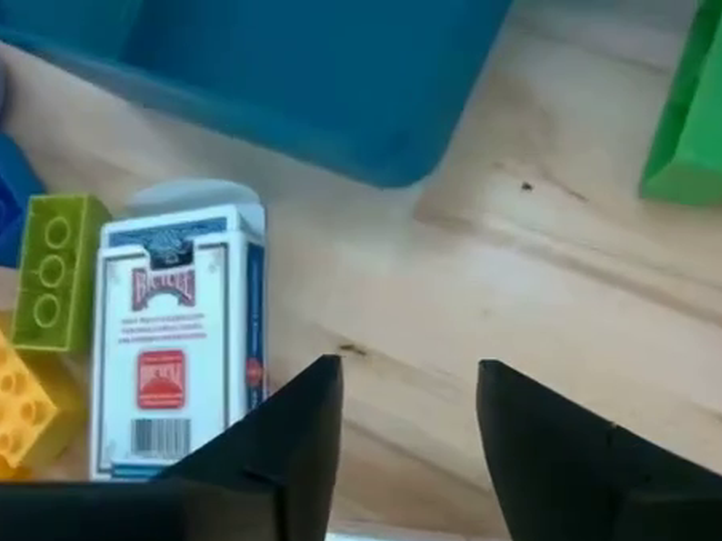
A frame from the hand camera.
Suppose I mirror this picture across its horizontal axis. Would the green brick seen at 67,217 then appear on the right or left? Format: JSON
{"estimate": "left"}
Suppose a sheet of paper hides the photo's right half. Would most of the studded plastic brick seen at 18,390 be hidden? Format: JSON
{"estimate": "no"}
